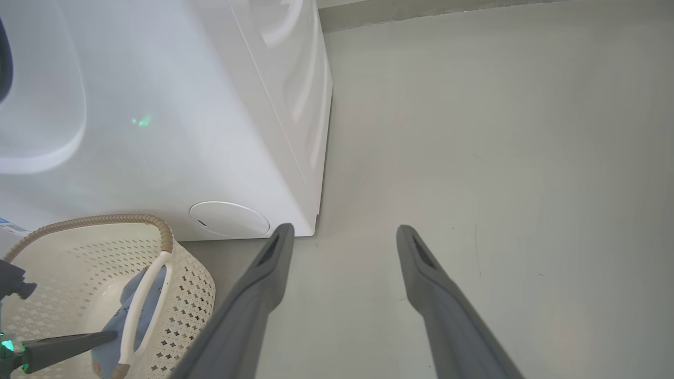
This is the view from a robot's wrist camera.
Between the surface at (504, 193) and the surface at (402, 171), which is at greater depth? The surface at (402, 171) lies farther out.
Between the surface at (91, 343) and the surface at (392, 92), which is at greater depth? The surface at (392, 92) lies farther out.
Between the surface at (473, 219) and the surface at (170, 347), which is at greater depth? The surface at (473, 219) lies farther out.
If I'm looking through this camera, how far away is the surface at (438, 193) in cm? About 41.1 centimetres from the camera.
What is the true 3D distance from the surface at (402, 171) to the surface at (504, 193) in cm? Somewhere around 15.4 centimetres.
